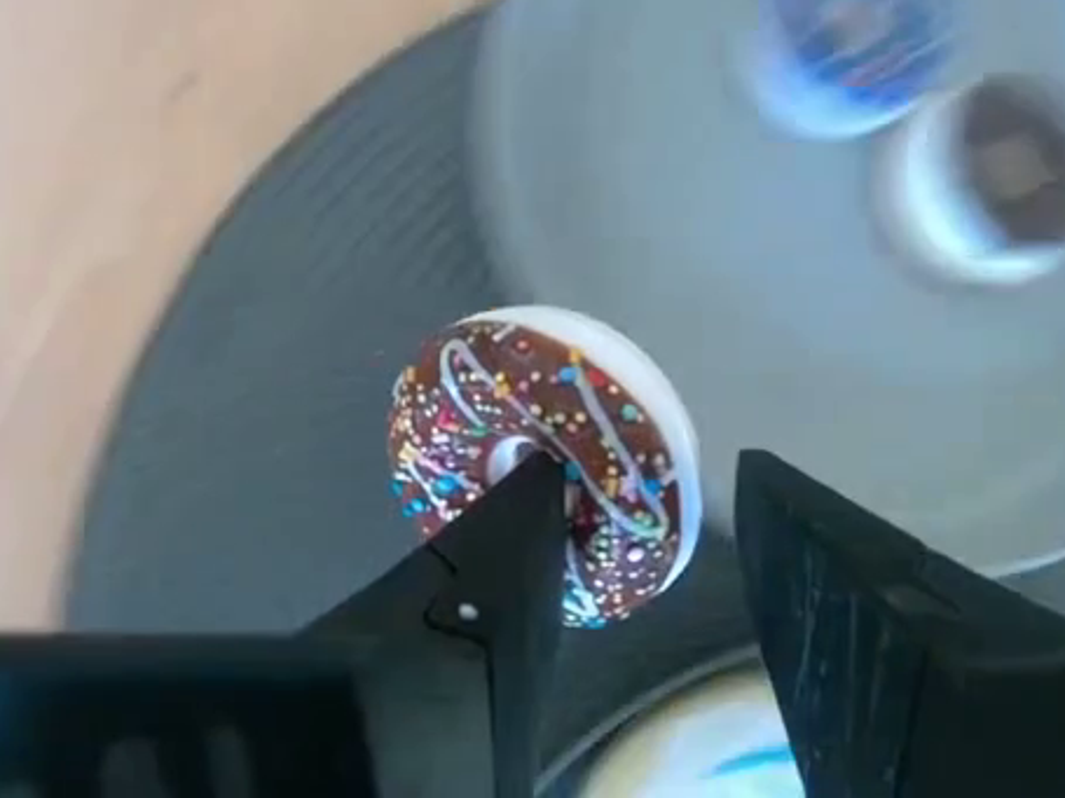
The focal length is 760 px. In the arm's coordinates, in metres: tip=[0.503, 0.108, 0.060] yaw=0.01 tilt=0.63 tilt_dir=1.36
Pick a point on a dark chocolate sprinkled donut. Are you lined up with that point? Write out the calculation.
Dark chocolate sprinkled donut: at (612, 464)
Going straight down, the gripper lands at: (646, 507)
Offset right in the picture ~ -0.007 m
Offset up in the picture ~ 0.004 m
Picture right, in the arm's axes = (cos(yaw), sin(yaw)) = (cos(0.01), sin(0.01)) = (1.000, 0.010)
Picture up, in the arm's axes = (-sin(yaw), cos(yaw)) = (-0.010, 1.000)
Move = offset right * picture right + offset up * picture up = -0.007 * (1.000, 0.010) + 0.004 * (-0.010, 1.000) = (-0.007, 0.004) m
Target = tip + move = (0.503, 0.108) + (-0.007, 0.004) = (0.496, 0.112) m
Distance to move = sqrt((-0.007)**2 + 0.004**2) = 0.008 m
Lined up (within 0.02 m)? 0.008 < 0.02, so yes
